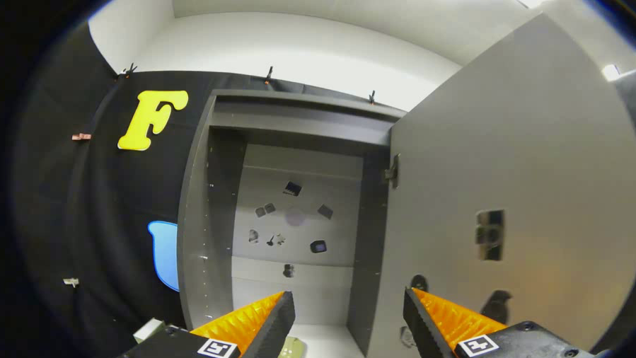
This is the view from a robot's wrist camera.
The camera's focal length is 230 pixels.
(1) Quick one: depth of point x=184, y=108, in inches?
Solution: 29.6
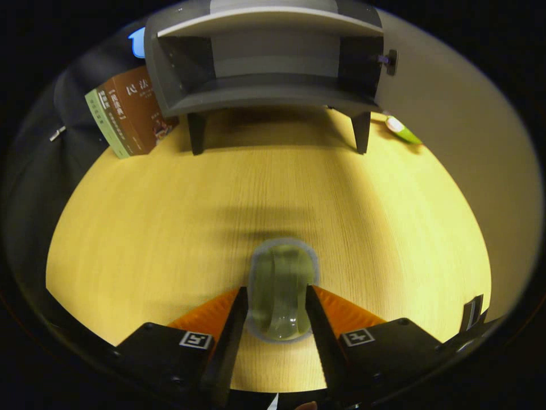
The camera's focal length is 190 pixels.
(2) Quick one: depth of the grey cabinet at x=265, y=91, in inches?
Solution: 9.2
